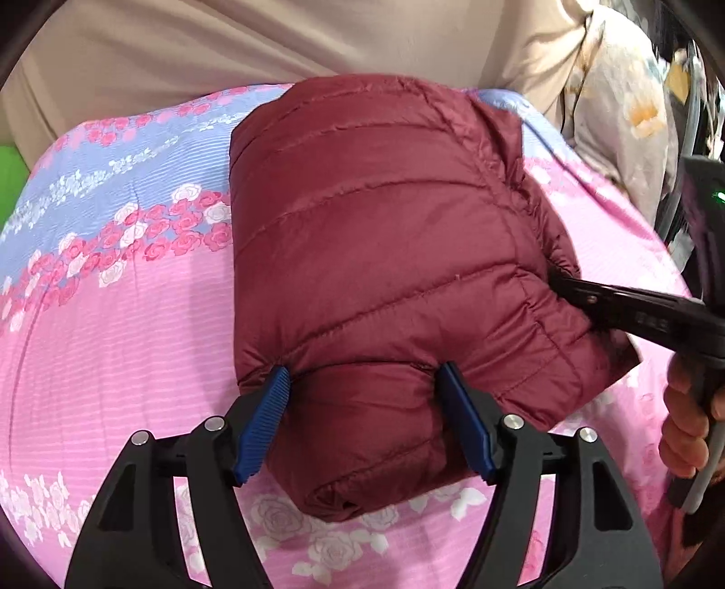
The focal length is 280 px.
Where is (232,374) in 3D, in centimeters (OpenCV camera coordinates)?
(-7.9, 5.0, 15.6)

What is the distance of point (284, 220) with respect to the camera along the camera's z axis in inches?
5.36

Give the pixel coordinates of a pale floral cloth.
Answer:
(625, 118)

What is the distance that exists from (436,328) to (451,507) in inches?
4.03

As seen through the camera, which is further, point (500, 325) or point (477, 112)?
point (477, 112)

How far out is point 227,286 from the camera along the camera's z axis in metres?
0.195

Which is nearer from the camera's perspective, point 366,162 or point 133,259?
point 366,162

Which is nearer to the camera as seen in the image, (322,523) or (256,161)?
(322,523)

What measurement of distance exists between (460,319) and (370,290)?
4.2 centimetres

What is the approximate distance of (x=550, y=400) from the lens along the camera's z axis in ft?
0.373

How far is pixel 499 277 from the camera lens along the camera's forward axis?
0.419 feet

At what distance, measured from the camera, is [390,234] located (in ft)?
0.415

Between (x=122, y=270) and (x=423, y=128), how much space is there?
287 mm

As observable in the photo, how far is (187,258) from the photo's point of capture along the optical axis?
0.683 ft

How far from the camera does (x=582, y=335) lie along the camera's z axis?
0.136 meters

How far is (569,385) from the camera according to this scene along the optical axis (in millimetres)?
118

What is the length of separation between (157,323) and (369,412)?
0.174m

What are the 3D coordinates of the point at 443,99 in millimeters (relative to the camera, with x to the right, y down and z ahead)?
(73, -168, 188)
